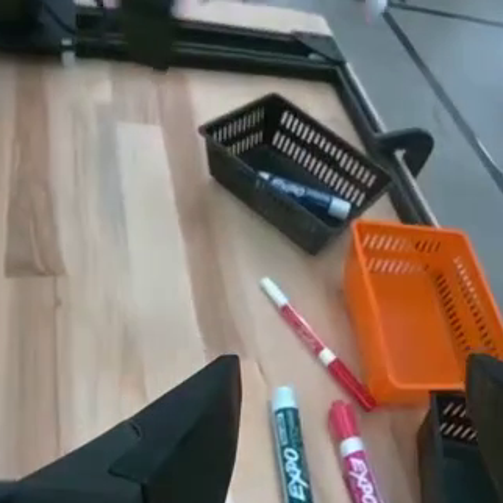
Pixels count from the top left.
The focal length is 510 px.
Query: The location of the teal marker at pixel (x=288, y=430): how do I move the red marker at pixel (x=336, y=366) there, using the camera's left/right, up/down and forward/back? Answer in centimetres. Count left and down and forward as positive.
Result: (3.5, 3.5, -5.0)
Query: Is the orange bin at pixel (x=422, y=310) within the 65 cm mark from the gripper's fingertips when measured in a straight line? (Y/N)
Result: Y
